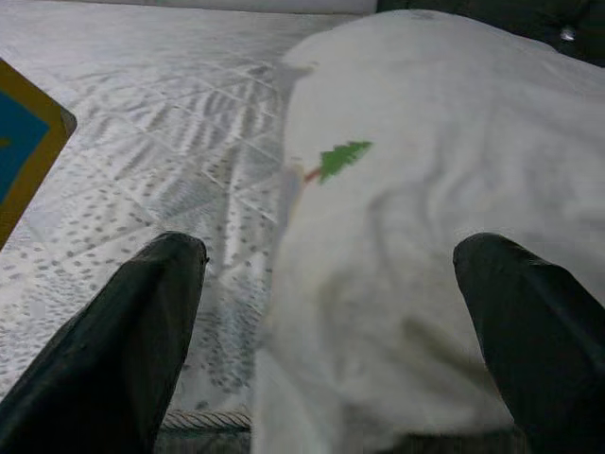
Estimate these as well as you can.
Pixel [78, 42] lies at roughly 36.3 inches from the camera.
Seen from the camera, pixel [419, 302] lies further off than pixel [102, 304] by about 6.0 inches.
By my estimate, pixel [111, 289] is 2.7 inches from the camera.
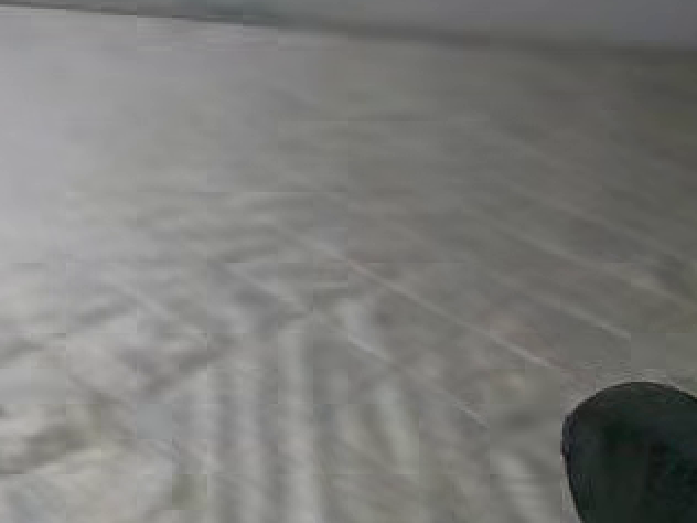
Pixel [345, 378] lies at roughly 26.8 inches from the camera.
Seen from the camera, pixel [417, 142] lies further off than pixel [12, 477] by about 20.9 inches.
By my estimate, pixel [279, 243] is 32.7 inches from the camera.
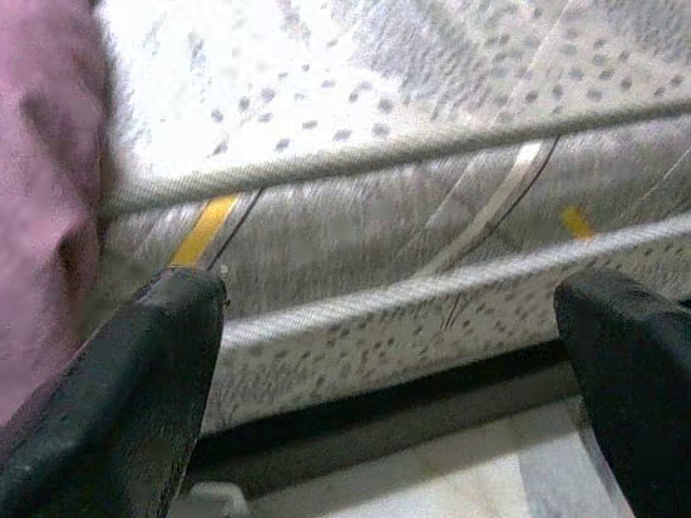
Pixel [87, 222] lies at roughly 6.9 inches from the camera.
Seen from the camera, pixel [253, 138] lies further off than pixel [164, 341] by about 6.0 inches.
By my estimate, pixel [534, 267] is 10.6 inches from the camera.
